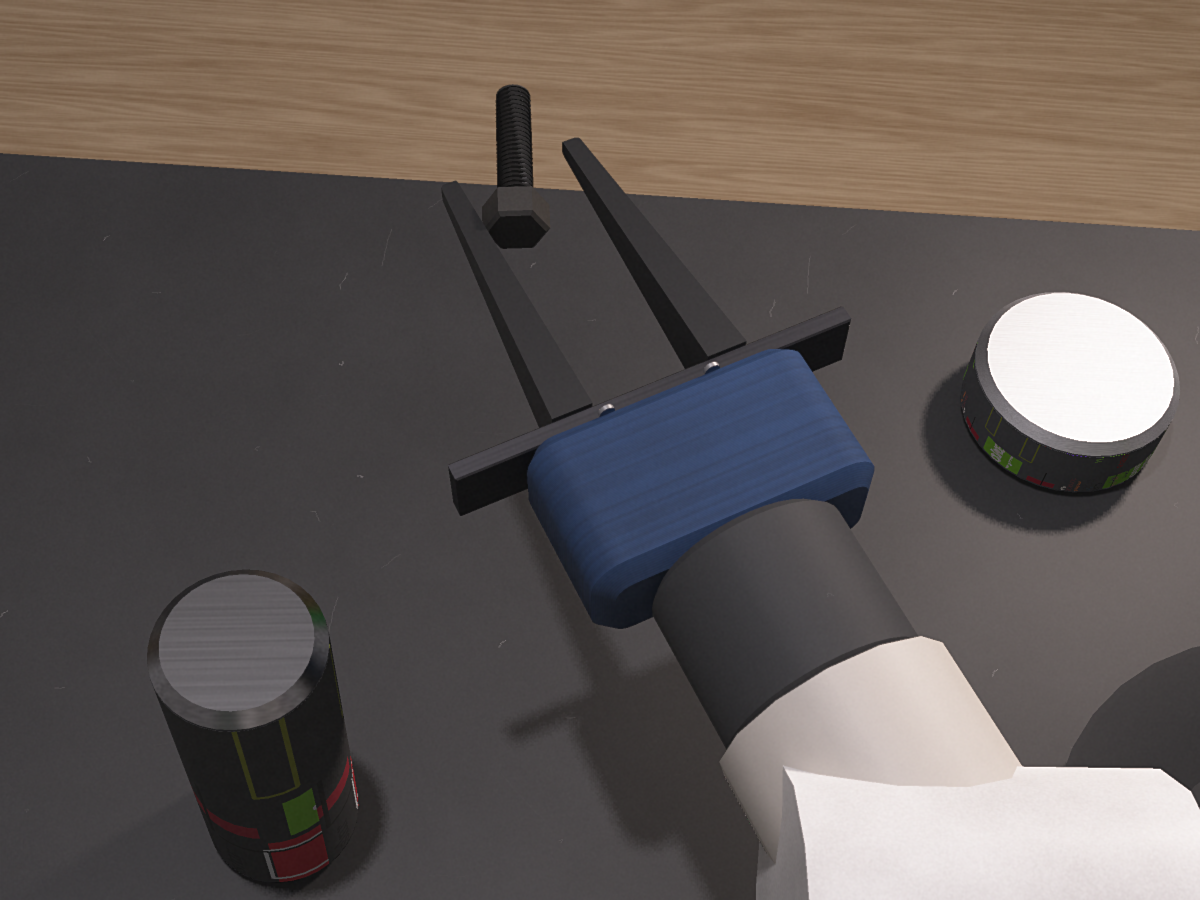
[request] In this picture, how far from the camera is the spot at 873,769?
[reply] It's about 0.402 meters away.
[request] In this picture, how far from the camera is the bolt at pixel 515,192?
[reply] It's about 0.525 meters away.
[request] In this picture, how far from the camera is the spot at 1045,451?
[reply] It's about 0.673 meters away.
